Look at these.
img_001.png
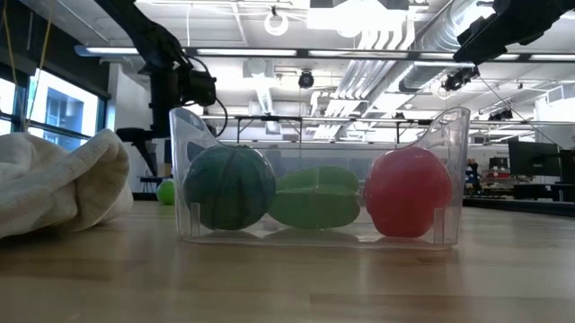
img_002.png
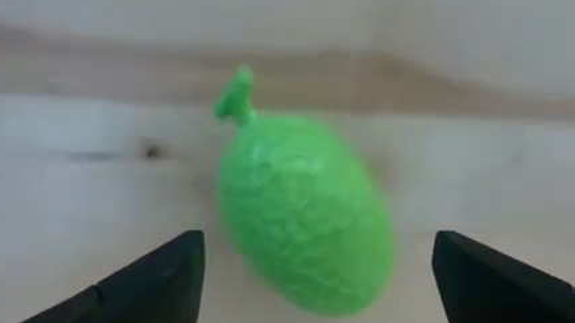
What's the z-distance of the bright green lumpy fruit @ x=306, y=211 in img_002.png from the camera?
approximately 5.1 inches

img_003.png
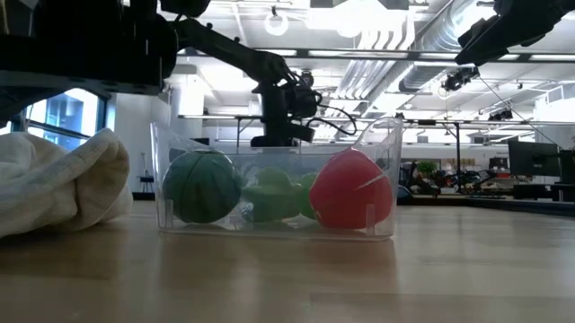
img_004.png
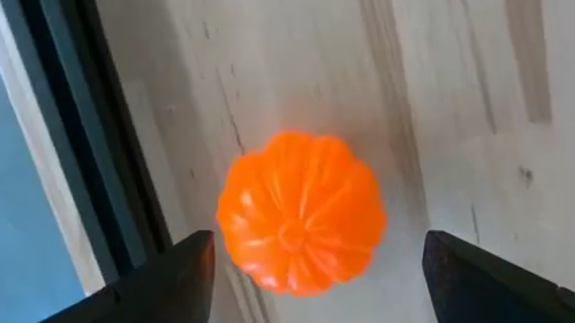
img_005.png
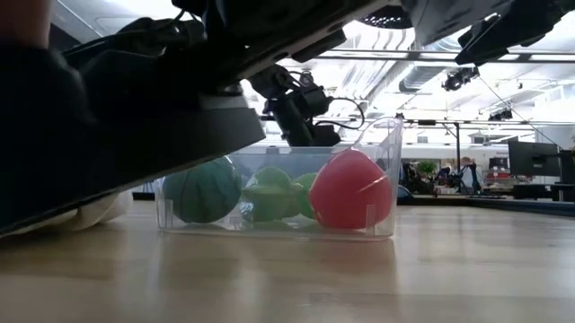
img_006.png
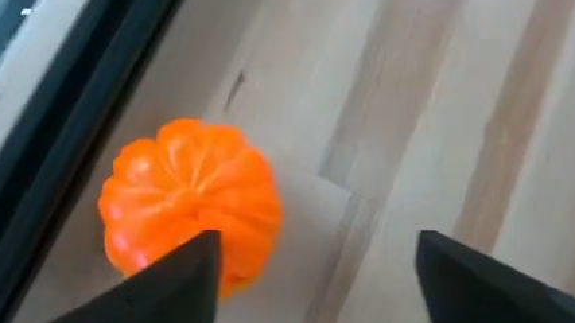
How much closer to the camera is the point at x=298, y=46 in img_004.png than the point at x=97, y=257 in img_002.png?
1.1 inches

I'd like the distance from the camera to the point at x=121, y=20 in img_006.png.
approximately 5.3 inches

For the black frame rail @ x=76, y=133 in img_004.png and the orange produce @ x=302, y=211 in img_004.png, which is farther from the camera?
the black frame rail

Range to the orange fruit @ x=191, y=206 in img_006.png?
approximately 4.4 inches

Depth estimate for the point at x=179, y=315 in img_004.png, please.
approximately 3.1 inches

